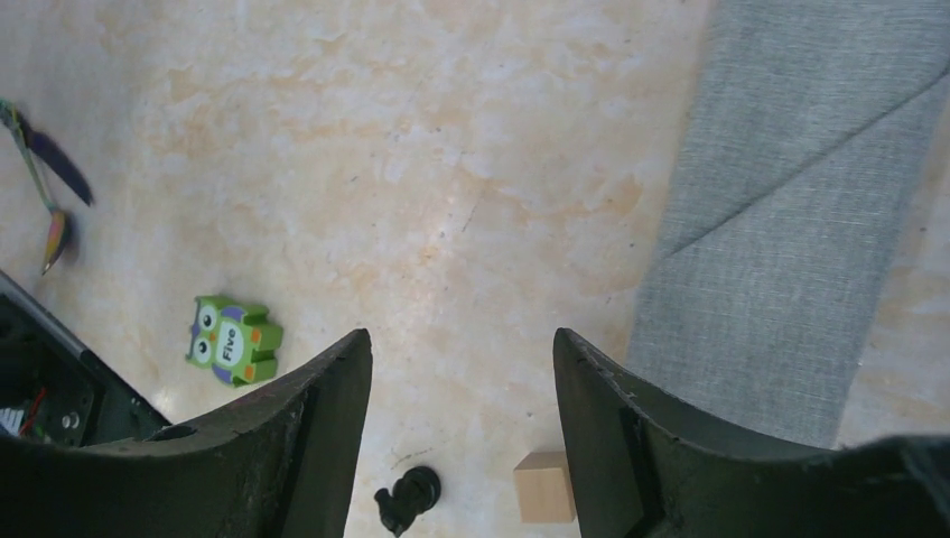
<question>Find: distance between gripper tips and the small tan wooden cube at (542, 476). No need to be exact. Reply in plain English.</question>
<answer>approx 0.11 m</answer>
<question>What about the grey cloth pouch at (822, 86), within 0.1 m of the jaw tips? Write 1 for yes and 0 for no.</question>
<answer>0</answer>
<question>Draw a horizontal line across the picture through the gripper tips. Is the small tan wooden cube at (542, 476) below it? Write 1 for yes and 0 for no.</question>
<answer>1</answer>
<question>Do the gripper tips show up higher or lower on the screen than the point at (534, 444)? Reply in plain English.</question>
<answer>In the image, the gripper tips appear higher than the point at (534, 444).</answer>
